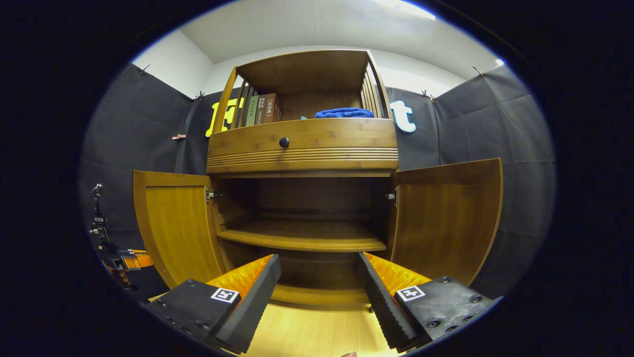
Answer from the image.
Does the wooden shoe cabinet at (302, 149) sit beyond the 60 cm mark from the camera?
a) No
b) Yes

a)

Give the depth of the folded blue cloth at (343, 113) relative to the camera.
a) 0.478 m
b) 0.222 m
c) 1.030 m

a)

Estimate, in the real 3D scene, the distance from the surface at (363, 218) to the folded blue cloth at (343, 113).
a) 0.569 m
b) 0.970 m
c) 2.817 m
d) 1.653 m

a)

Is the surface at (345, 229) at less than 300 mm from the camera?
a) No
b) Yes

a)

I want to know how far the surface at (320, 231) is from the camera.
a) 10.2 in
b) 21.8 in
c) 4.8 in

b)

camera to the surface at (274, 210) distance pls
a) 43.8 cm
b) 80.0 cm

b)

